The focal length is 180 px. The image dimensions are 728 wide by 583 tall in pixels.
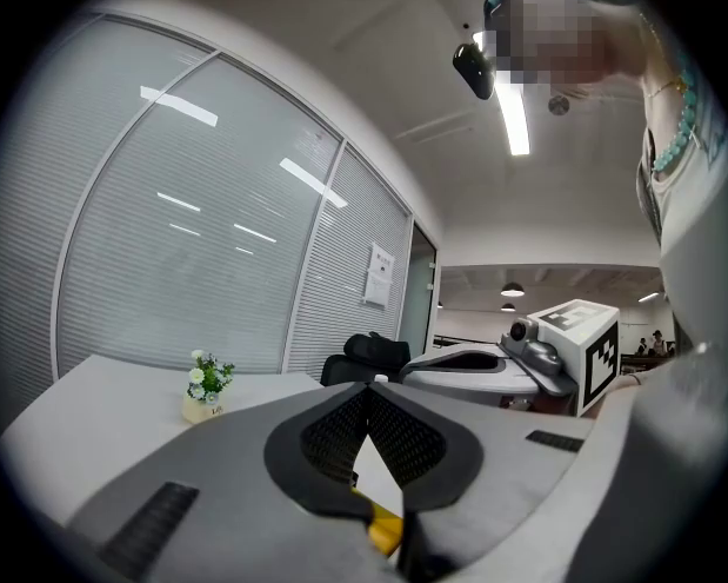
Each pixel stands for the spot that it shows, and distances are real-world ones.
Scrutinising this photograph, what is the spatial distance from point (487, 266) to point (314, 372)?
2.613 metres

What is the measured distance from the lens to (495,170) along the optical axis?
191.9cm

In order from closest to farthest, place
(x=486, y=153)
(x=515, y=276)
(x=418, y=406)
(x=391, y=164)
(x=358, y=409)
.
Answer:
(x=418, y=406)
(x=358, y=409)
(x=391, y=164)
(x=486, y=153)
(x=515, y=276)

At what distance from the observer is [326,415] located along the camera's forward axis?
0.224 feet

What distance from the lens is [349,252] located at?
1.226 meters

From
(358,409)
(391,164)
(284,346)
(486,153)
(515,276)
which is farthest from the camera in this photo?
(515,276)

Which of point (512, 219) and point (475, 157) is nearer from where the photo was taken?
point (475, 157)

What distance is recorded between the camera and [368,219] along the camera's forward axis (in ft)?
4.482

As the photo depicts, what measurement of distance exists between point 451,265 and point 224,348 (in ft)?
9.084

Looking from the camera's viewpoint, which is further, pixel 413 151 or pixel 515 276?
pixel 515 276

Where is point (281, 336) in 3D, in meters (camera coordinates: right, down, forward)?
(-0.432, 0.235, 0.869)

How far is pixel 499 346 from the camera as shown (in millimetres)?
158

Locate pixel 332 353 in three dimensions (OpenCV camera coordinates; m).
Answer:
(-0.208, 0.408, 1.114)

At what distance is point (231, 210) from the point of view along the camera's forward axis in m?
0.662

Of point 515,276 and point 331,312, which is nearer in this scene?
point 331,312

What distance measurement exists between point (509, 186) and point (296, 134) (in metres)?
3.053

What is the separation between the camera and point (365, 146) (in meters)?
1.290

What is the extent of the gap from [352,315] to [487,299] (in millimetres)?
4180

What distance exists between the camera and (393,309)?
1634 millimetres

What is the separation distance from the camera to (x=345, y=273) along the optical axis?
1.198m

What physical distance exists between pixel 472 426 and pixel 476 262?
281.1 cm

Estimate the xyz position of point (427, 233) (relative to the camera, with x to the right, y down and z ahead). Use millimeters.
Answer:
(814, -743, 2145)

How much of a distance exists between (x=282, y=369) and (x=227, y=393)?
36.2 cm
